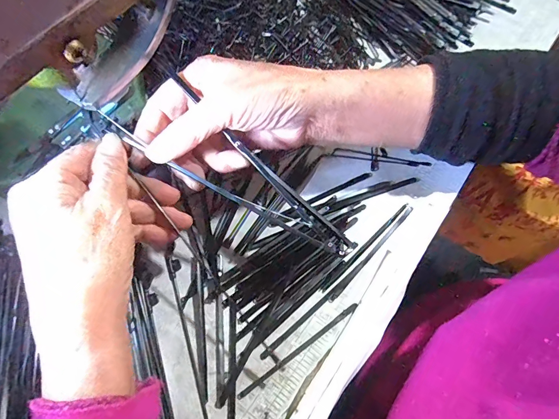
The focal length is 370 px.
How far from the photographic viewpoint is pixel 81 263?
0.560 ft

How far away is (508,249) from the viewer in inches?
26.59

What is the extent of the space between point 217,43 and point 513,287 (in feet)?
1.013

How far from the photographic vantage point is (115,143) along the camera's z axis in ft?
0.732

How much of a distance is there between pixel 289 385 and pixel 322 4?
345 mm

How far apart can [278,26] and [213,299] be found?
25.4 cm

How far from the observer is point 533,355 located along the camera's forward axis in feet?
0.698

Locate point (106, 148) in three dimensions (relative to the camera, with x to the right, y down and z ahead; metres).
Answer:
(-0.103, -0.037, 0.219)

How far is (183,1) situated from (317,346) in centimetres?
32.6

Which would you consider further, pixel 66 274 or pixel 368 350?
pixel 368 350

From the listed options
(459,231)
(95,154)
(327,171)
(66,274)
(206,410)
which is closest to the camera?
(66,274)

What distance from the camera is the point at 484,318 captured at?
25.4 centimetres

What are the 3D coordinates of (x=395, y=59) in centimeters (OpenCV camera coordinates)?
(11.2, -14.5, 35.4)

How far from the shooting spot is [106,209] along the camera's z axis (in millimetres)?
186

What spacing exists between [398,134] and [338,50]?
0.438 ft

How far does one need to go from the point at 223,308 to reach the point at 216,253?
1.60 inches

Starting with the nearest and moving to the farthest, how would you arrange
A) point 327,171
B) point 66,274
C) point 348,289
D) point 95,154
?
point 66,274
point 95,154
point 348,289
point 327,171

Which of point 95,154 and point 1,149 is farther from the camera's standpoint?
point 1,149

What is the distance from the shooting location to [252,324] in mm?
257

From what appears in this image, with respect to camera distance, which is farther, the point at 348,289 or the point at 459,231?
the point at 459,231

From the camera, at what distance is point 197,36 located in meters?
0.333

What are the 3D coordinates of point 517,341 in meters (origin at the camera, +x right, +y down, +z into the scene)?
(0.147, 0.081, 0.226)

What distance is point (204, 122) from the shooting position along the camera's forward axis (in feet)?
0.725
